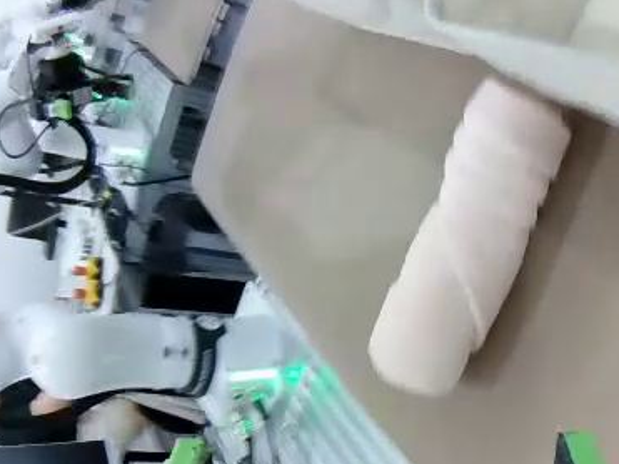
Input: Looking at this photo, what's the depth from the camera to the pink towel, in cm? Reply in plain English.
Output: From the viewpoint of this photo, the pink towel is 38.0 cm away.
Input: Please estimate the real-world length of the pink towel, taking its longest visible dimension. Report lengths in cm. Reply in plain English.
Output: The real-world length of the pink towel comes to approximately 20.9 cm.
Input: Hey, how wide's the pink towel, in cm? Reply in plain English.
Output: The physical width of the pink towel comes out to 7.1 cm.
